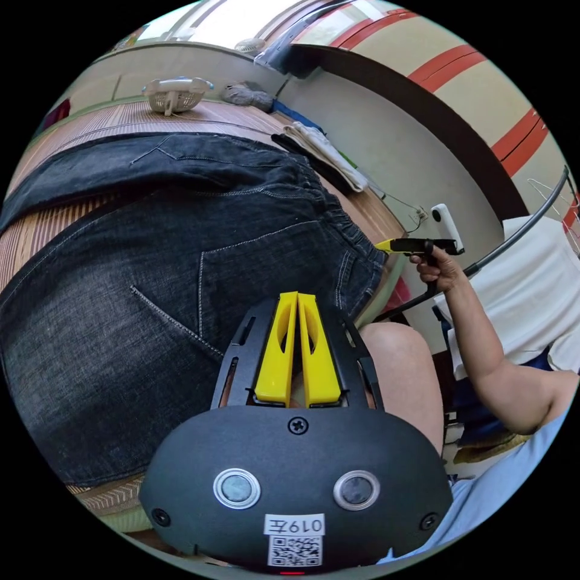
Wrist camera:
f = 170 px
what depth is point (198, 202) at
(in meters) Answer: 0.211 m
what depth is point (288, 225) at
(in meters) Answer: 0.283 m
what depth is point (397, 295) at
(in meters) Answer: 1.075 m
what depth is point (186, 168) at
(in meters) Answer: 0.191 m
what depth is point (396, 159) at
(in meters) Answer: 0.933 m
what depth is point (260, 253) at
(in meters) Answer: 0.234 m
